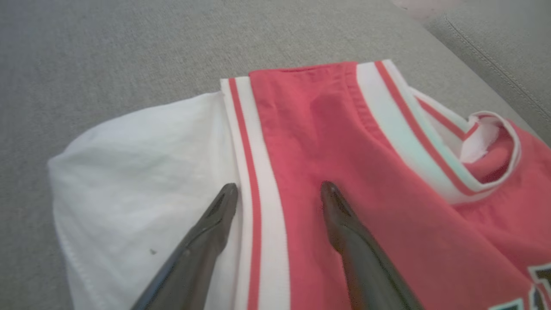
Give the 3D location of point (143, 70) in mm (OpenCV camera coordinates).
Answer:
(-91, -71, 144)

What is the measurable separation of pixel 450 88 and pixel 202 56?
8.39 inches

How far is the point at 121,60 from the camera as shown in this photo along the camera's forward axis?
14.7 centimetres

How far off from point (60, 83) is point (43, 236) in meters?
0.103

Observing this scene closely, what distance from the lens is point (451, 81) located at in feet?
0.627

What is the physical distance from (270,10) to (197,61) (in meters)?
0.096

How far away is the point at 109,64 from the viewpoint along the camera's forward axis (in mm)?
145

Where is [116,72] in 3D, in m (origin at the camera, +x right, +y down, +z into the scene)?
(-0.109, -0.069, 0.142)

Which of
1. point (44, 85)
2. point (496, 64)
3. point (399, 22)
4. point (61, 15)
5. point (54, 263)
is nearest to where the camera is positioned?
point (54, 263)

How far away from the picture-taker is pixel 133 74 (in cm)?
14.3

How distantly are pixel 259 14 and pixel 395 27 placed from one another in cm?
14.7

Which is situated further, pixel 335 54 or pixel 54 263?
pixel 335 54

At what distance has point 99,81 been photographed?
0.138m

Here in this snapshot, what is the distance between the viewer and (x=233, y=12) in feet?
0.606

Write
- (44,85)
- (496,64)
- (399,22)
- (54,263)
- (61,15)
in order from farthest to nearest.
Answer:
(496,64)
(399,22)
(61,15)
(44,85)
(54,263)

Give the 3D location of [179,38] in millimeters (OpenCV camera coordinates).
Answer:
(-75, -104, 162)

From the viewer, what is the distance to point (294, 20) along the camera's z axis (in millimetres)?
192

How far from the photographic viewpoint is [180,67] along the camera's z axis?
0.148 m

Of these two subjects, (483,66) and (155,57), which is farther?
(483,66)

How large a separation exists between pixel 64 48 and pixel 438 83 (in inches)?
11.97

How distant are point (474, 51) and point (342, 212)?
1.410 feet

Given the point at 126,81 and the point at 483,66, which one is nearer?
the point at 126,81

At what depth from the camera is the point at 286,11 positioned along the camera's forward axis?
0.197m
